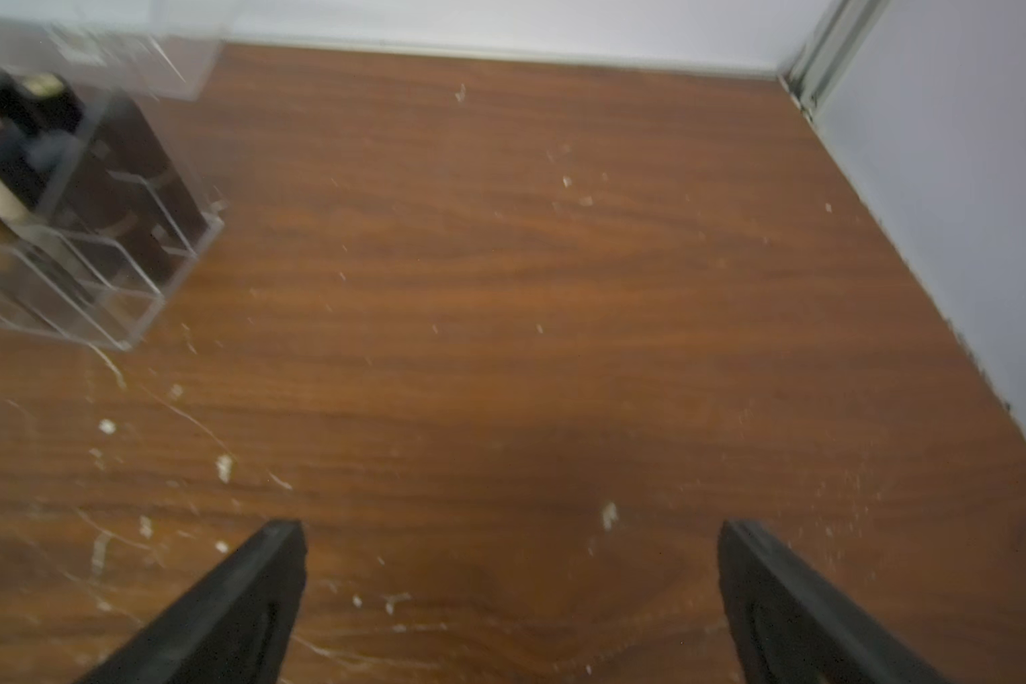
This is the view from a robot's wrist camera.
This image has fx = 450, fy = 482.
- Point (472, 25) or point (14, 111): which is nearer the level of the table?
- point (472, 25)
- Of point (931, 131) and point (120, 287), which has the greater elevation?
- point (931, 131)
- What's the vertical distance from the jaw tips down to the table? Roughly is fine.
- 11 centimetres
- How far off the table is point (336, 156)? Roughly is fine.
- 0 centimetres
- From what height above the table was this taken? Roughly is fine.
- 21 centimetres
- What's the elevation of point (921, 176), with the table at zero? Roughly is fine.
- 3 centimetres
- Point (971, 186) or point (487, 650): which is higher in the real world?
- point (971, 186)
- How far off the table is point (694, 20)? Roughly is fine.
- 6 centimetres
